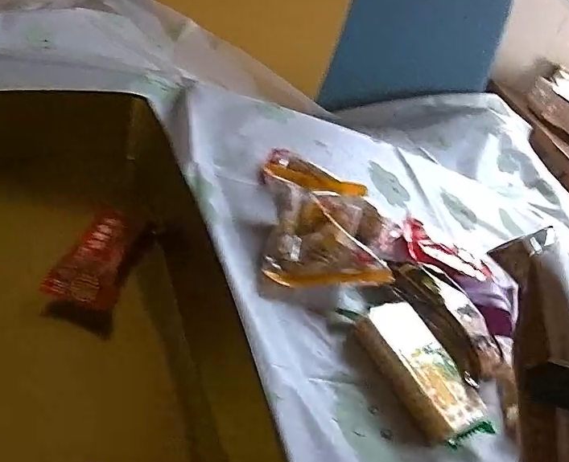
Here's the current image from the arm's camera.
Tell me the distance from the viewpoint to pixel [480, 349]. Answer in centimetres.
29.0 centimetres.

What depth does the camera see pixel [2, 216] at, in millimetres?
254 millimetres.

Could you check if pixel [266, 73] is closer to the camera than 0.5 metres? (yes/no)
No.

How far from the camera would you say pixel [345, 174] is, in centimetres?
45.6 centimetres.

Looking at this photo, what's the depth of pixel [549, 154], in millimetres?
1073 millimetres.

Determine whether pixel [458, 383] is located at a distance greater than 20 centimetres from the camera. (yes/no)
Yes.

